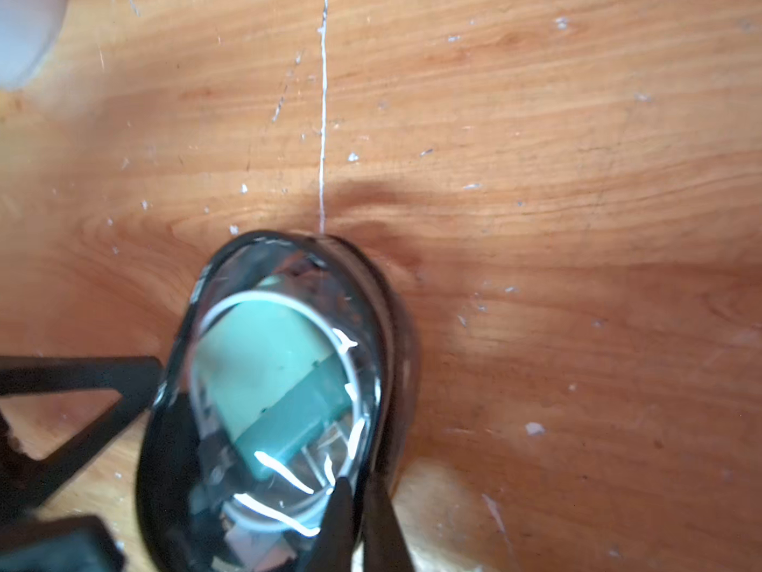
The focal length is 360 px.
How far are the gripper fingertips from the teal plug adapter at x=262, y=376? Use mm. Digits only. 46
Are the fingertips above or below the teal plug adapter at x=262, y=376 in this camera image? below
